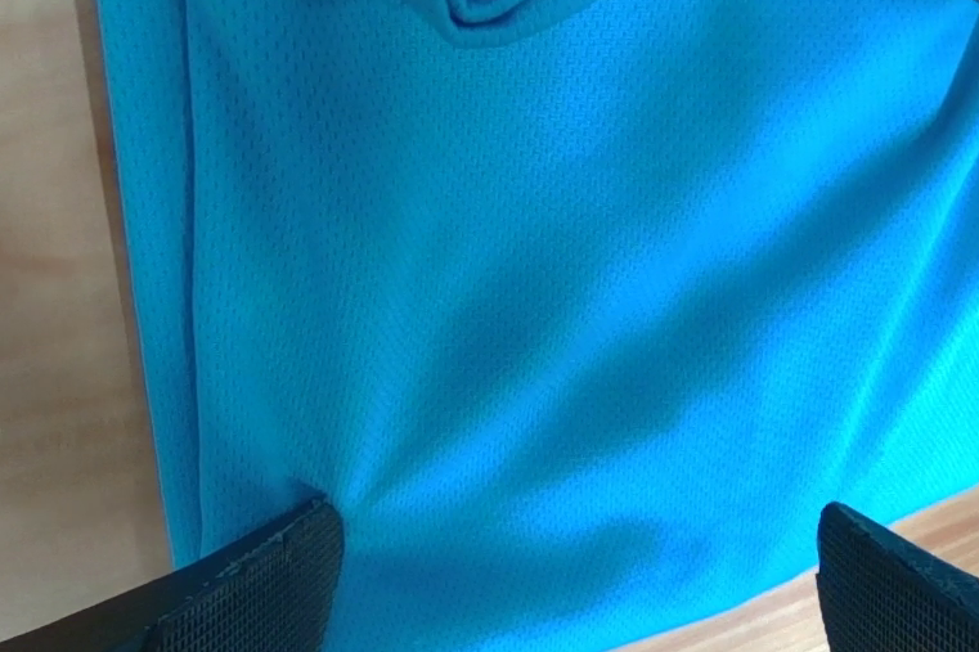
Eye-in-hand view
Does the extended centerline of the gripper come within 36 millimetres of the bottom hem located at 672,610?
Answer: No.
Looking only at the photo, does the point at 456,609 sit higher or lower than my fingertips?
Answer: Lower.
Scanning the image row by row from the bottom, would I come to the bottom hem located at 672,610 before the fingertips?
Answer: Yes.
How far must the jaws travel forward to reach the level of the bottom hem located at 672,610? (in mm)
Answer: Approx. 13 millimetres.
